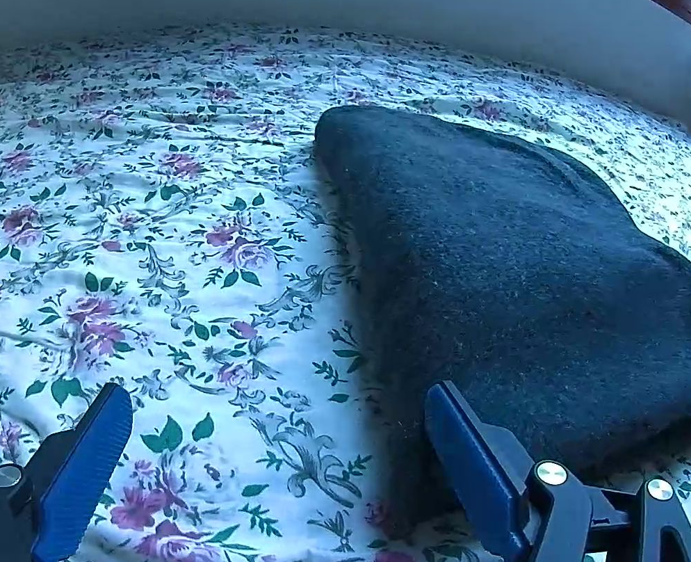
Relative to the camera, the surface at (611, 183) sits at a depth of 39.1 centimetres.
Out of the surface at (490, 460) and the surface at (58, 35), the one further from the camera is the surface at (58, 35).
From the viewpoint of this photo, the surface at (315, 553) is 11.7 centimetres away.
